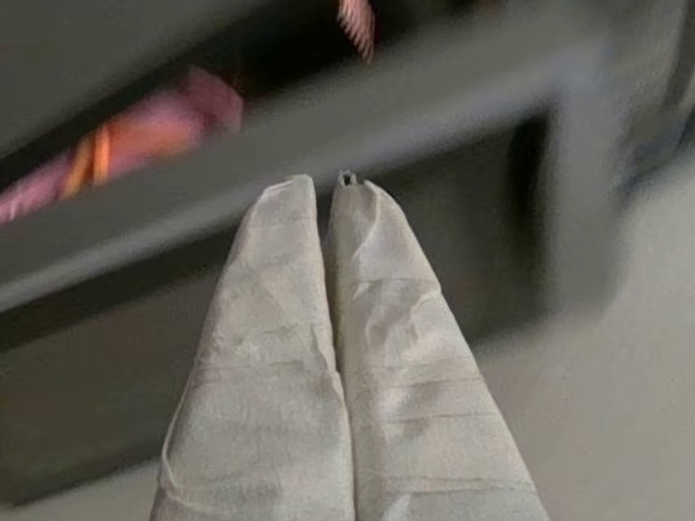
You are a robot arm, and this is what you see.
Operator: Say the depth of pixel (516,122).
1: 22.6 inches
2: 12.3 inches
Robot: 2
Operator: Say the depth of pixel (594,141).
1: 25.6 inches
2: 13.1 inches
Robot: 2
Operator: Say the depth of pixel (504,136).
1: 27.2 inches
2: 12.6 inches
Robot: 2
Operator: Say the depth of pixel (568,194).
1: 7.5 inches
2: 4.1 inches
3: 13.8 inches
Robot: 3
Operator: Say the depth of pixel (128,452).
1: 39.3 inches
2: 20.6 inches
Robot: 2
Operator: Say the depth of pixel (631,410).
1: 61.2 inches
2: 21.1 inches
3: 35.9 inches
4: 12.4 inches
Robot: 2
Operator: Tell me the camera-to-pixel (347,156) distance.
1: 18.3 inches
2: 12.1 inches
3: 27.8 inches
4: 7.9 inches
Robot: 2
